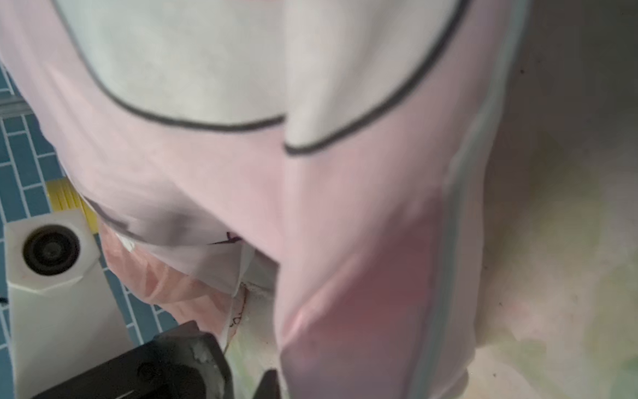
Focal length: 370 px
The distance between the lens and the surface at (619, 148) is 111 millimetres.
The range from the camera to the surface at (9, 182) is 761 millimetres.
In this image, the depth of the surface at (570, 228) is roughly 129 millimetres.
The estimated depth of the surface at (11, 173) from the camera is 767 millimetres.
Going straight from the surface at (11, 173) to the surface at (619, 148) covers 1001 millimetres.
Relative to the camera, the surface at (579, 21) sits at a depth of 108 millimetres.
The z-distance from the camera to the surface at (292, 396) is 83 millimetres.
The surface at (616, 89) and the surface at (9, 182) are 996 millimetres apart.
